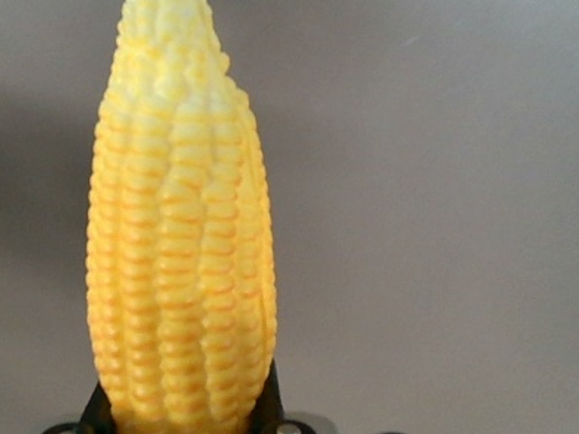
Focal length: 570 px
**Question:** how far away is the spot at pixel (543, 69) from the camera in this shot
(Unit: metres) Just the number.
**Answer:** 0.303

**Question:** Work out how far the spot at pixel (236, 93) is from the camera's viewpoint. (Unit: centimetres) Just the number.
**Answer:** 12.7

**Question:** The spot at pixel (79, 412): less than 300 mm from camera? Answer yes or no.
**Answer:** No.

